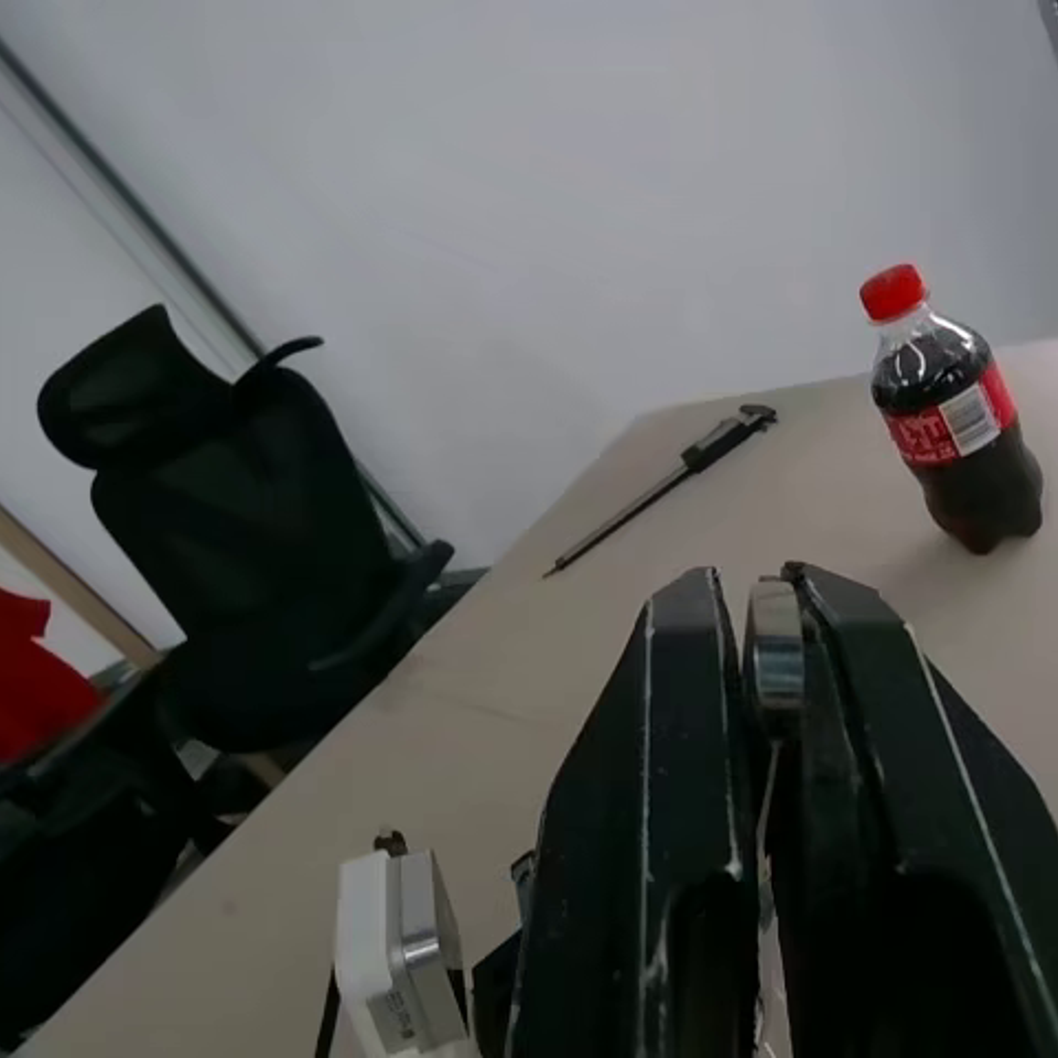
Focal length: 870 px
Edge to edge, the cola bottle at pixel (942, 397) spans 0.057 m.
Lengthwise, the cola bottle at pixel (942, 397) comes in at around 0.144 m.
